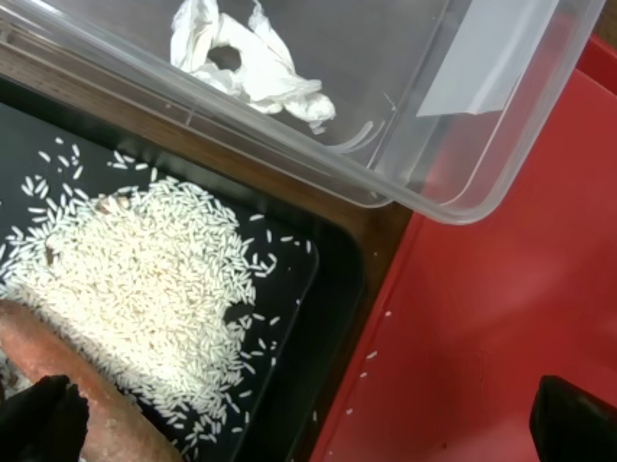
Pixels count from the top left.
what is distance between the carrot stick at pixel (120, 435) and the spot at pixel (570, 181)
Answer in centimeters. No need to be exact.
Straight line: 29 cm.
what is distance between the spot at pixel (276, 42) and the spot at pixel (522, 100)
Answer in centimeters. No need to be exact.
Straight line: 11 cm.
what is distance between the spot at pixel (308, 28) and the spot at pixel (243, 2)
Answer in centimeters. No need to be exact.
Straight line: 4 cm.
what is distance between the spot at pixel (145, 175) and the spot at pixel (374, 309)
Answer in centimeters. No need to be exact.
Straight line: 14 cm.
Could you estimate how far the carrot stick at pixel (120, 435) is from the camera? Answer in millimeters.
About 209 mm.
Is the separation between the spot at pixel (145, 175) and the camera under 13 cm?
Nope.
